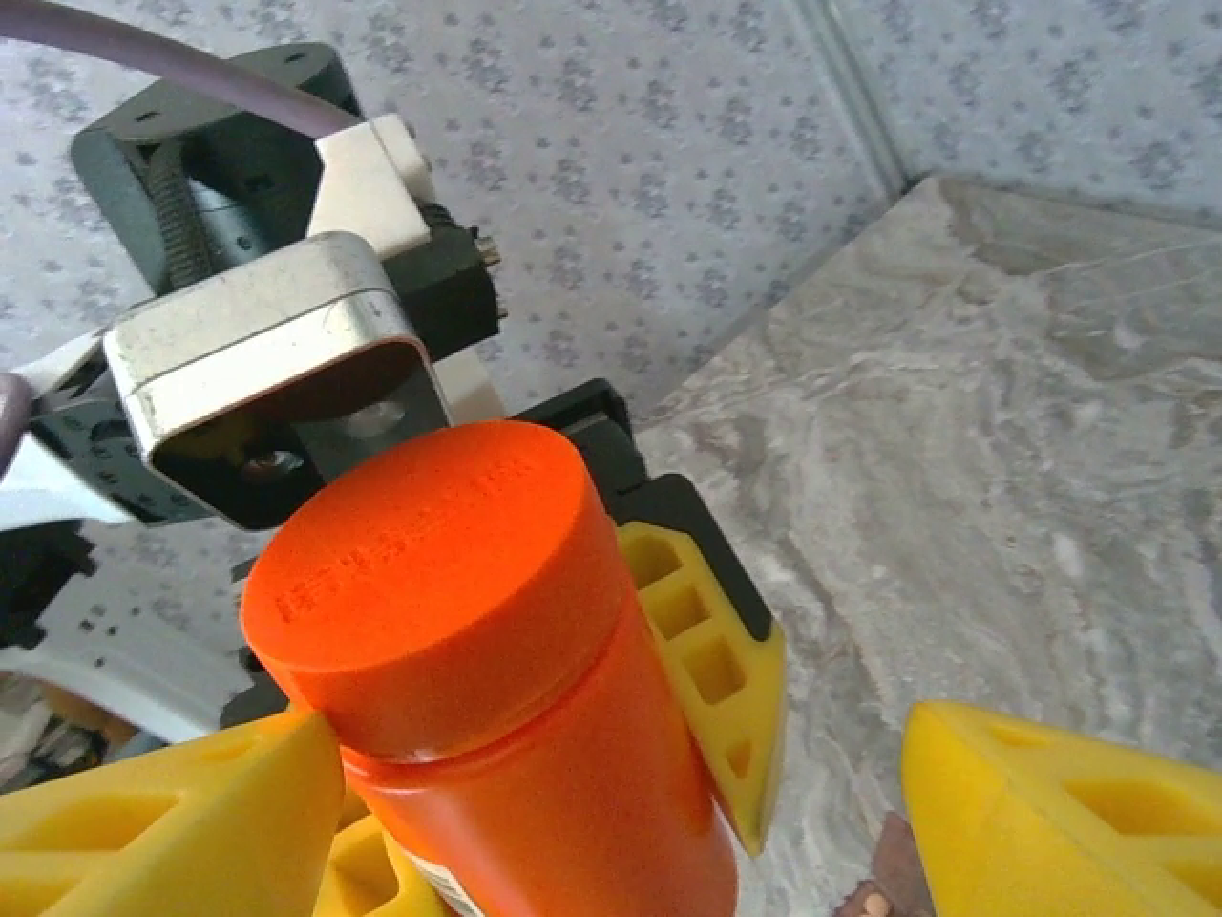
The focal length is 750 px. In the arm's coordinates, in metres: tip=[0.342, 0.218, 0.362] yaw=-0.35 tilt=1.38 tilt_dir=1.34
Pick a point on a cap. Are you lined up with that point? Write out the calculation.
Cap: at (430, 554)
Spot straight below the gripper: (622, 741)
Offset right in the picture ≈ -0.008 m
Offset up in the picture ≈ 0.012 m
Picture right, in the arm's axes = (cos(yaw), sin(yaw)) = (cos(-0.35), sin(-0.35)) = (0.939, -0.343)
Picture up, in the arm's axes = (-sin(yaw), cos(yaw)) = (0.343, 0.939)
Move = offset right × picture right + offset up × picture up = -0.008 × (0.939, -0.343) + 0.012 × (0.343, 0.939) = (-0.003, 0.014) m
Goal = tip + move = (0.342, 0.218) + (-0.003, 0.014) = (0.339, 0.232) m
Distance to move = √((-0.003)² + 0.014²) = 0.014 m
Lined up (within 0.02 m)? 0.014 < 0.02, so yes
